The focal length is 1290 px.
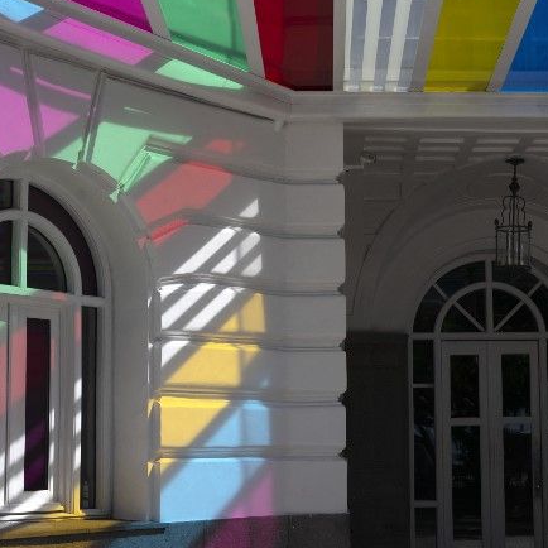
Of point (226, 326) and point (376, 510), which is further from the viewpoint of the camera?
point (376, 510)

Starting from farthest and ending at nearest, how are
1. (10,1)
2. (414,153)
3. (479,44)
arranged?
(414,153), (479,44), (10,1)

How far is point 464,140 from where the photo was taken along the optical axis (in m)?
10.3

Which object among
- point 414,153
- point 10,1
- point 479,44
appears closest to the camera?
point 10,1

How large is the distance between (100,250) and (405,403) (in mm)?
4758

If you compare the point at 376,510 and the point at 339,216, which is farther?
the point at 376,510

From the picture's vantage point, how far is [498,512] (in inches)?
497

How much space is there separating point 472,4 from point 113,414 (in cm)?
332

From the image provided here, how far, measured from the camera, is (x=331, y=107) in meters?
9.08

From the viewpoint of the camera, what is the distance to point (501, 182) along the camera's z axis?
12146 mm

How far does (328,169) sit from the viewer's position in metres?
9.08

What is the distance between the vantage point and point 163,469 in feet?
26.1

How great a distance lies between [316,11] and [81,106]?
149 cm

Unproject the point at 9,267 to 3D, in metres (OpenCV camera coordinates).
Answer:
(-1.57, -0.04, 7.59)

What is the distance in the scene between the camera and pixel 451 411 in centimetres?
1269

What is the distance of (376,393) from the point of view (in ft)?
39.2

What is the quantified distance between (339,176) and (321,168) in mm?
163

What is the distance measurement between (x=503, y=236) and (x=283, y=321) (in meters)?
4.17

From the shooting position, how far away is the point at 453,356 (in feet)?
41.7

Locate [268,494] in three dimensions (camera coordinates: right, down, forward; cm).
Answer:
(-4, 148, 862)

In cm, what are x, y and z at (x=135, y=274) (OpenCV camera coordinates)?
(-87, 0, 813)

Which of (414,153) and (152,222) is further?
(414,153)

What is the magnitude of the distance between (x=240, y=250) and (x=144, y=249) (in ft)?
2.79
